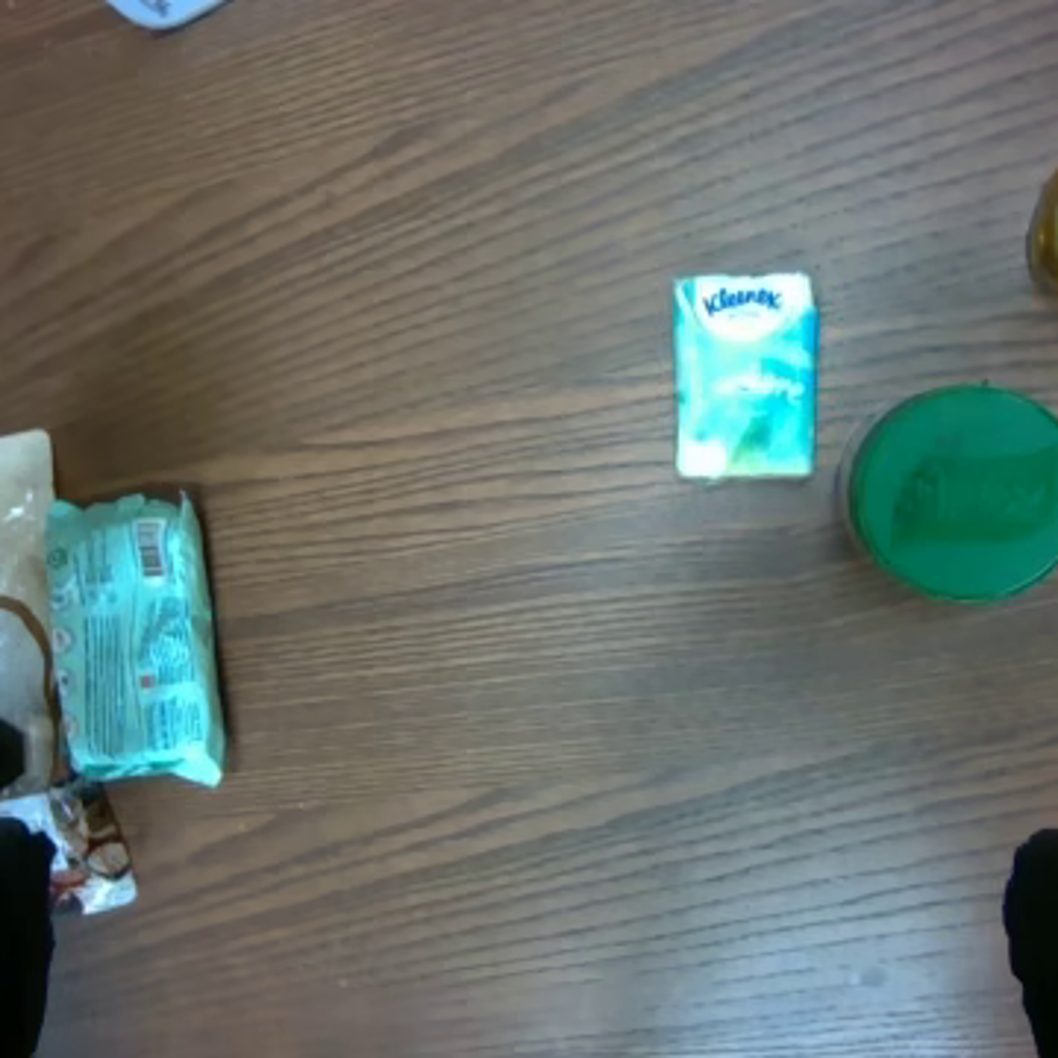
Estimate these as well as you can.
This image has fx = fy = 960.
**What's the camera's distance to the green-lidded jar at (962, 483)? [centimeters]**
28.3cm

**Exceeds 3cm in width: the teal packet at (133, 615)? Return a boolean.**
True

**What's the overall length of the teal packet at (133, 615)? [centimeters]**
12.0cm

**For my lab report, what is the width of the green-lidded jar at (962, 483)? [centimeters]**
6.6cm

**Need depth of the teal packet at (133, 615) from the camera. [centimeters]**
42.0cm

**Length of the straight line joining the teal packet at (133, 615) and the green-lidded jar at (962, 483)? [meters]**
0.340m

